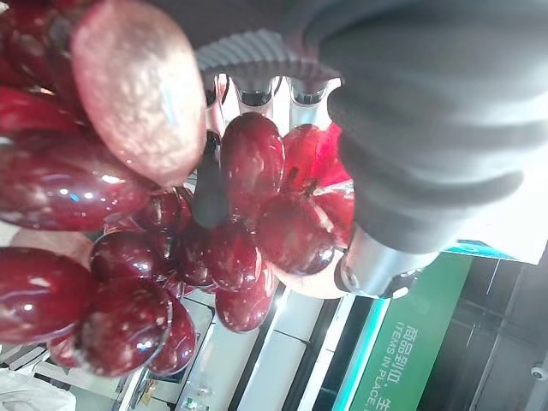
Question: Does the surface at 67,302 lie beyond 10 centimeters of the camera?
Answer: no

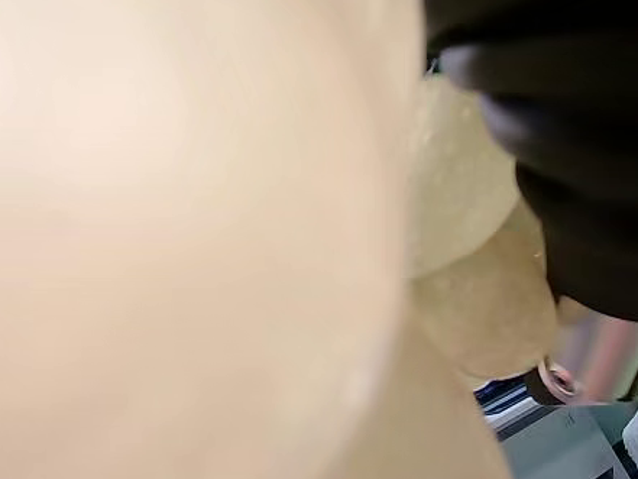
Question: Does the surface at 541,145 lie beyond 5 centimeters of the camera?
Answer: yes

